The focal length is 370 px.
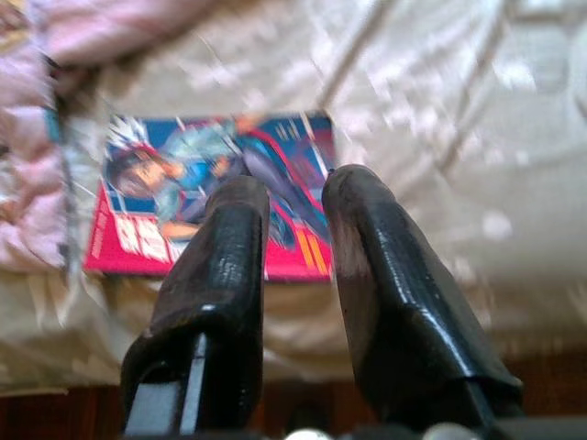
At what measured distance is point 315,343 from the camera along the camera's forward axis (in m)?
0.308

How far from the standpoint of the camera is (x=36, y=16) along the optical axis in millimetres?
344

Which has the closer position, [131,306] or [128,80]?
[131,306]

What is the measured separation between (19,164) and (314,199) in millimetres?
260

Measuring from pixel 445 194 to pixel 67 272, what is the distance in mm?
330

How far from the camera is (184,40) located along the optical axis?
14.96 inches

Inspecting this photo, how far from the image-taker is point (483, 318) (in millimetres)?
301

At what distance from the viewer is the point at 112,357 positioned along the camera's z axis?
0.316m

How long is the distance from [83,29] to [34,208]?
176 millimetres

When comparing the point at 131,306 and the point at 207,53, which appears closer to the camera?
the point at 131,306

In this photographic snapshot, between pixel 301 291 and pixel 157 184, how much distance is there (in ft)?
0.523

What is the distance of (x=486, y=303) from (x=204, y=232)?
11.75 inches

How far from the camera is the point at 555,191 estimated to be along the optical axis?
0.989ft

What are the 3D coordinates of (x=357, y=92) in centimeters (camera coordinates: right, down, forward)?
(6.4, -11.9, 34.8)

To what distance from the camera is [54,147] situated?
1.077ft

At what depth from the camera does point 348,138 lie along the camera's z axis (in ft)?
1.094

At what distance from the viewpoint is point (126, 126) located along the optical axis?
350 millimetres

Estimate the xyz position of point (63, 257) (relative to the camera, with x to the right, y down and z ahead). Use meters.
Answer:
(-0.192, 0.034, 0.310)

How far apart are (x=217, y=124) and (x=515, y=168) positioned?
0.876 feet

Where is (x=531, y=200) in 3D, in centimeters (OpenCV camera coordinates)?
(20.1, -1.4, 30.1)
